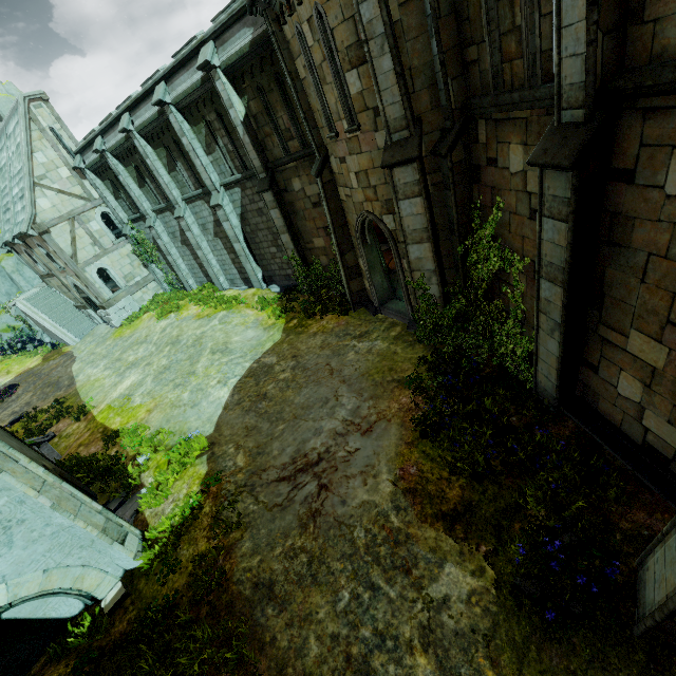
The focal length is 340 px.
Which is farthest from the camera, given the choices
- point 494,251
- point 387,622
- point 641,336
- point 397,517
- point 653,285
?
point 494,251

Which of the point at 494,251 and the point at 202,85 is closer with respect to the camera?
the point at 494,251

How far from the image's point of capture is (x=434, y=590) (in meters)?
5.70

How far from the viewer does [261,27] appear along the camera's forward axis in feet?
35.8

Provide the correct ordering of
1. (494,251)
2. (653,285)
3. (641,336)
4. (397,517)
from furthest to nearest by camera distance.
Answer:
(494,251) > (397,517) > (641,336) > (653,285)

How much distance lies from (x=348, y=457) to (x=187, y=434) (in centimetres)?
611

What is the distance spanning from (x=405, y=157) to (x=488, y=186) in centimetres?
202

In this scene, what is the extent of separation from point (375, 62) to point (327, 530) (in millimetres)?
10106

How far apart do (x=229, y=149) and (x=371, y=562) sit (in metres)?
16.2

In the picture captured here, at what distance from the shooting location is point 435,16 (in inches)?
255

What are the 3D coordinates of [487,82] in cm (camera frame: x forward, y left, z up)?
(656, -290, 495)

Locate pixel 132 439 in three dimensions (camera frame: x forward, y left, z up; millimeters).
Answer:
(11680, 7099, -3522)

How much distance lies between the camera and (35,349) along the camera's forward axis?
2709 centimetres

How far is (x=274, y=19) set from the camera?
9.12 m

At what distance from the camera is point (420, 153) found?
777cm

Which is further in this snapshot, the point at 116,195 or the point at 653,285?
the point at 116,195

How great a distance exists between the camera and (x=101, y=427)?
13.2 meters

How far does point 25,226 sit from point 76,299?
750 cm

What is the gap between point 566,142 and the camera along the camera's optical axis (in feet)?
15.4

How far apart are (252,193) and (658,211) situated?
15.0 m

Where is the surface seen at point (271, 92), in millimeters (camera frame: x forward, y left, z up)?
(12344, 2411, 8969)

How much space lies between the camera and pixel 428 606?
5.57 m
